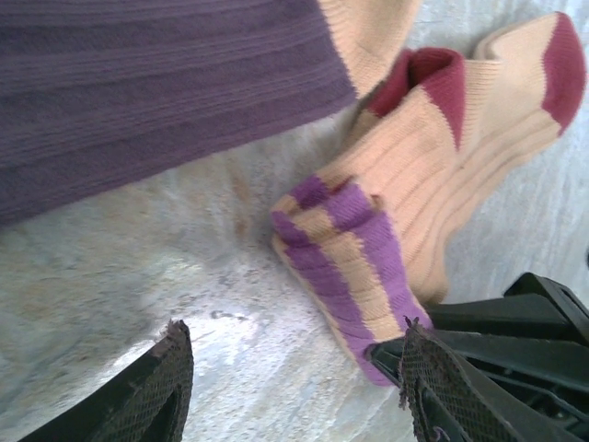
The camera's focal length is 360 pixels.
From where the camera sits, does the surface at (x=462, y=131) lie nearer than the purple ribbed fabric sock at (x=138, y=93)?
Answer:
no
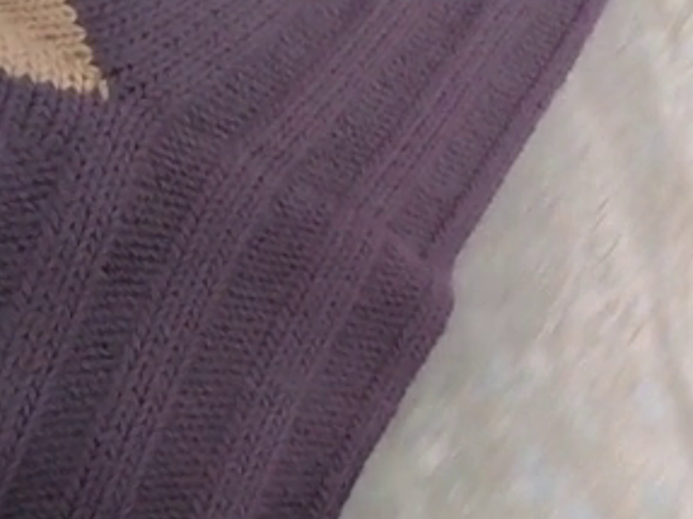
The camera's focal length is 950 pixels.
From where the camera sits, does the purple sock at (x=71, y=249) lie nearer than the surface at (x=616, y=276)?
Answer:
yes
